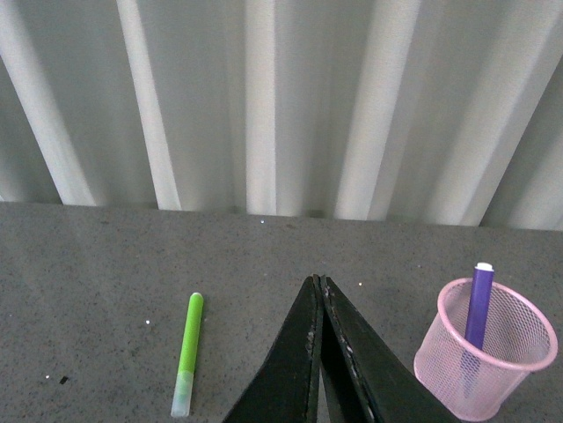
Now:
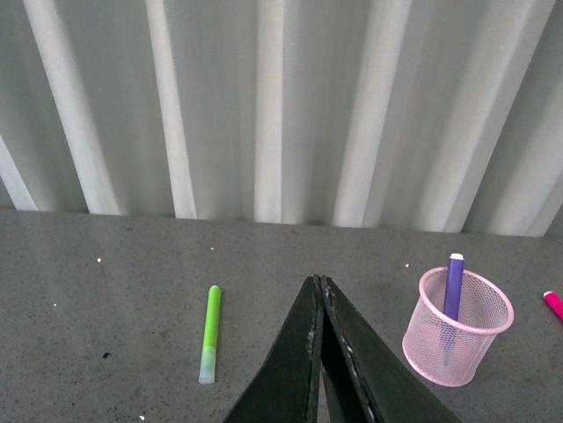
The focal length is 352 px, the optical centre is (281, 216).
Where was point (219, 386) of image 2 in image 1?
[195, 420]
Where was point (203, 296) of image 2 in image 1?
[183, 304]
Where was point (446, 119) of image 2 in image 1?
[469, 96]
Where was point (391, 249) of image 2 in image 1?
[401, 246]
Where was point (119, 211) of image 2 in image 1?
[94, 202]
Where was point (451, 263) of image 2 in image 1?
[477, 274]
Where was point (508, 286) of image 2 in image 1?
[535, 291]
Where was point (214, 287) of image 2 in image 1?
[195, 294]
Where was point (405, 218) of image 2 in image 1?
[416, 208]
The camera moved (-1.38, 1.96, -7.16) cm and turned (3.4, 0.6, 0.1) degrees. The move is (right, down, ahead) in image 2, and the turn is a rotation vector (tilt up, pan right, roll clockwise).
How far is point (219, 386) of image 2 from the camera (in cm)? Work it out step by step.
Same point in image 1: (195, 420)
Lens distortion: small
Corrected for the turn = (195, 420) rotated by (-3.4, -0.6, -0.1) degrees = (188, 450)
Shift in y = 450 − 386 = 64 px
Pixels from centre = 450 − 216 = 234 px
Depth = (focal length × move down − pixels from centre × move ahead) ÷ shift = (352 × 1.96 − 234 × (-7.16)) ÷ 64 = (689.92 − (-1675.44)) ÷ 64 = 2365.36 ÷ 64 = 37.0 cm
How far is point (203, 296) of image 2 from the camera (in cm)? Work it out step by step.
Same point in image 1: (183, 304)
Lens distortion: small
Corrected for the turn = (183, 304) rotated by (-3.4, -0.6, -0.1) degrees = (177, 327)
Shift in y = 327 − 296 = 31 px
Pixels from centre = 327 − 216 = 111 px
Depth = (focal length × move down − pixels from centre × move ahead) ÷ shift = (352 × 1.96 − 111 × (-7.16)) ÷ 31 = (689.92 − (-794.76)) ÷ 31 = 1484.68 ÷ 31 = 47.9 cm
